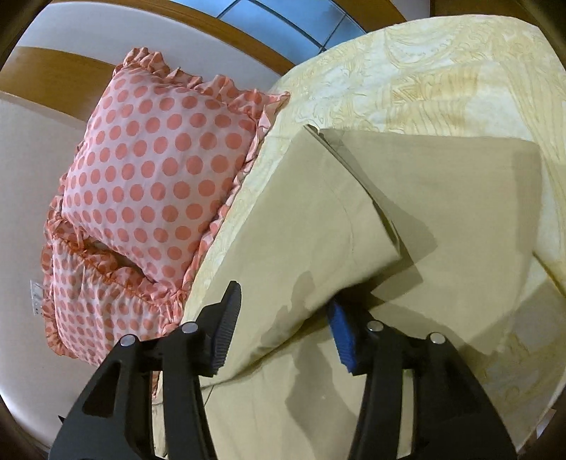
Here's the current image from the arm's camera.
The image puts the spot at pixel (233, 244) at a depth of 23.5 cm.
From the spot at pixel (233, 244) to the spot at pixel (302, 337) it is 13.8 cm.
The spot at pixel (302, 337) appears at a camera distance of 12.7 cm.
